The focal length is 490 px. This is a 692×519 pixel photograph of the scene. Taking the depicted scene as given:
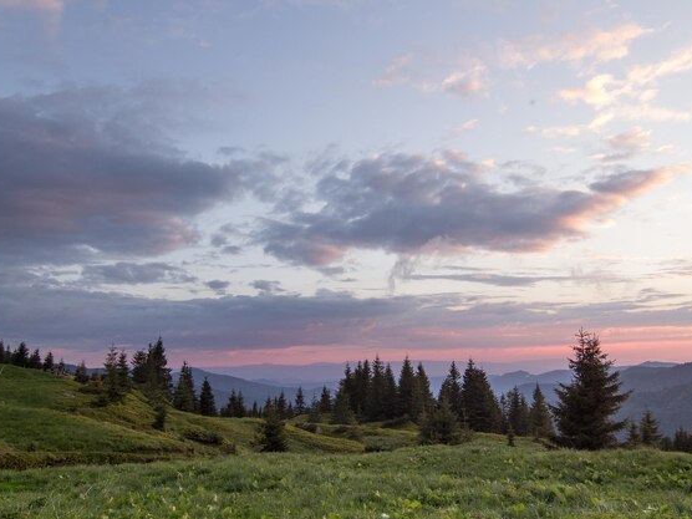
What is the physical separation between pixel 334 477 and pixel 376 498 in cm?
542

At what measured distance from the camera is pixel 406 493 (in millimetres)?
15158

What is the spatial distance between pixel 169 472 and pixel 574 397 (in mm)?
36427

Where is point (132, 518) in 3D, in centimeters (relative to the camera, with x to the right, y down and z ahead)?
(-520, 632, 1203)

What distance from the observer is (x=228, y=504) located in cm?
1447

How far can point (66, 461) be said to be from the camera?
1441 inches

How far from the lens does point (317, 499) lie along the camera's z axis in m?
14.5

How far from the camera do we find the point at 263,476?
19.6m

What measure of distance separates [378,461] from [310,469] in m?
6.13

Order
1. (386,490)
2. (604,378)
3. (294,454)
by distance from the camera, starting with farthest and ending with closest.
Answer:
(604,378) → (294,454) → (386,490)

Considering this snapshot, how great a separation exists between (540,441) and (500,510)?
243 ft

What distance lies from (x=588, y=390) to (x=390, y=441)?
4253 centimetres

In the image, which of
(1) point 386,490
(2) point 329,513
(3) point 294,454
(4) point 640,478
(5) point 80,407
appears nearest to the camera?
(2) point 329,513

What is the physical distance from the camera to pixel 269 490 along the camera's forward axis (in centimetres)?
1699

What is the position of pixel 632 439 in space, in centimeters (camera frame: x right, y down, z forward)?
(4405, 2771, 7443)

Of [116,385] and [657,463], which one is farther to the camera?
[116,385]

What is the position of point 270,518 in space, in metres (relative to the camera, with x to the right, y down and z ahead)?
(-1.81, 6.25, 11.84)

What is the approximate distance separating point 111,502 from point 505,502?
37.3 feet

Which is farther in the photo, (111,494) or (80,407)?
(80,407)

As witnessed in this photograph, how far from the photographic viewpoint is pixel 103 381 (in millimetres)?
74010

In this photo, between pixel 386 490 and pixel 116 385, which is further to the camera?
pixel 116 385

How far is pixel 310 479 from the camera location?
1901 cm

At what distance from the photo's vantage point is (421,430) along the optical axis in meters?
62.3
